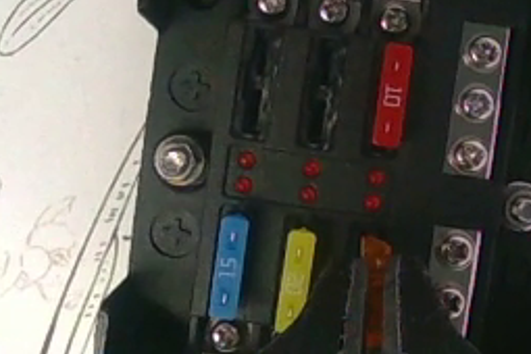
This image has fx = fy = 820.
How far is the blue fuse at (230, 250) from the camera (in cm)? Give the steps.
Physical size ≈ 2.0 cm
Opposite edges: (222, 320), (236, 212)
Apparent size = √((236 − 222)² + (320 − 212)²) = 109 px
Depth = focal length × physical size / apparent size = 820 × 2.0 / 109 = 15.0 cm
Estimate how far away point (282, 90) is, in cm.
15.5
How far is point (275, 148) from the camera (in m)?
0.157
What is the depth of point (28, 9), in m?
0.177
